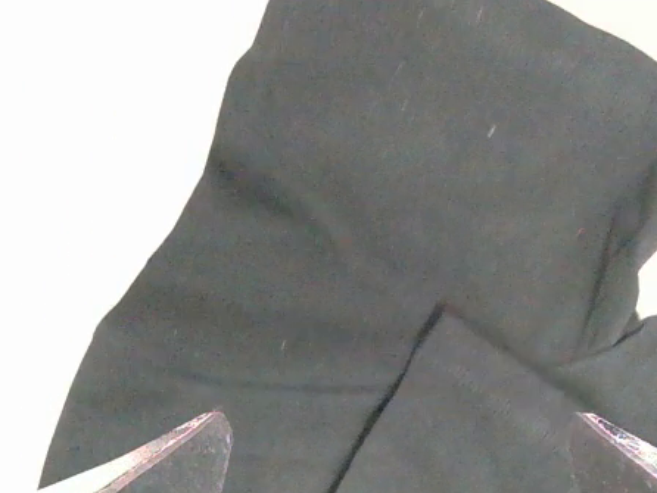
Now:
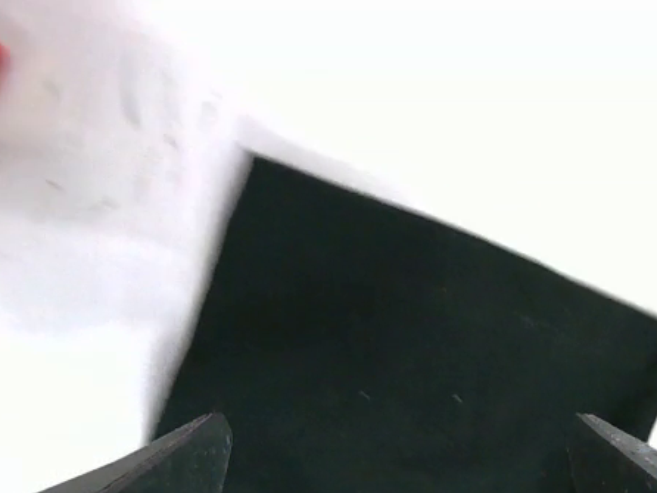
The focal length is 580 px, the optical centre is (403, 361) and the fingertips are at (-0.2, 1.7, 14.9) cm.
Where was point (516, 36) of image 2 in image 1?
out of view
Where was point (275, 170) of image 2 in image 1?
out of view
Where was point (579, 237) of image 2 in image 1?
out of view
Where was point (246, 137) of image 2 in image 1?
out of view
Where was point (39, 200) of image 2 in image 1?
out of view
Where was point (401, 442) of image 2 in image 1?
[437, 170]
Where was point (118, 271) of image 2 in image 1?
out of view
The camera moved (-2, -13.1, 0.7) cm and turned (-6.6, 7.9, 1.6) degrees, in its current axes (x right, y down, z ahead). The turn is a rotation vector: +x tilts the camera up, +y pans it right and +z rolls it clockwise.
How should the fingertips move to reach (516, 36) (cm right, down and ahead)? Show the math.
Same point in image 1: out of view, so can't triangulate
Estimated depth ≈ 18.3 cm
Right of the camera = (x - centre x) * depth / focal length = (516 - 403) * 18.3 / 580 = 3.6 cm
Down from the camera = (y - centre y) * depth / focal length = (36 - 361) * 18.3 / 580 = -10.3 cm
Offset = (right, down, depth) - fingertips = (3.6, -10.3, 18.3) - (-0.2, 1.7, 14.9) = (3.8, -12.0, 3.4) cm
Would the fingertips close on that exact spot? no
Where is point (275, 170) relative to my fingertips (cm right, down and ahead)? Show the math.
Same point in image 1: out of view, so can't triangulate
Estimated depth ≈ 17.4 cm
Right of the camera = (x - centre x) * depth / focal length = (275 - 403) * 17.4 / 580 = -3.8 cm
Down from the camera = (y - centre y) * depth / focal length = (170 - 361) * 17.4 / 580 = -5.7 cm
Offset = (right, down, depth) - fingertips = (-3.8, -5.7, 17.4) - (-0.2, 1.7, 14.9) = (-3.6, -7.4, 2.5) cm
Would the fingertips close on that exact spot? no
